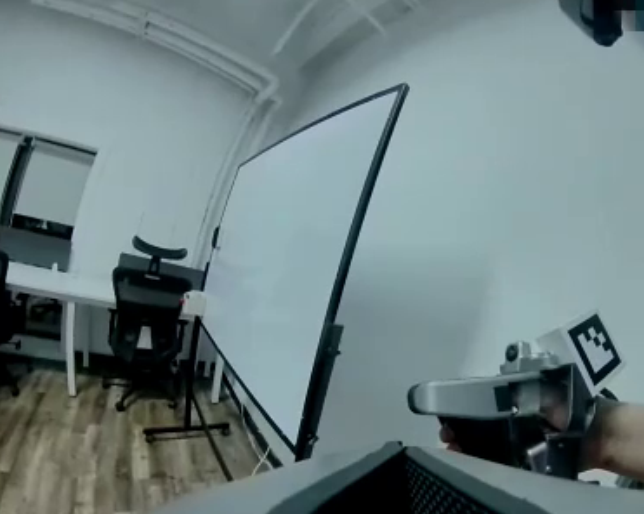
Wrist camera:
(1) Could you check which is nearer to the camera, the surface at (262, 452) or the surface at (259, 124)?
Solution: surface at (262, 452)
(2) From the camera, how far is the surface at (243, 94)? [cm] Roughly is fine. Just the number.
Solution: 292
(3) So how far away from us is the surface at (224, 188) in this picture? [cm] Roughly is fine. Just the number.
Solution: 291
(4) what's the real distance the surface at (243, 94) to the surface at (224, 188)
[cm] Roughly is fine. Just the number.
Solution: 108
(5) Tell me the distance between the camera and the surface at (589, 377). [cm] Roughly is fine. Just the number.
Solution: 14
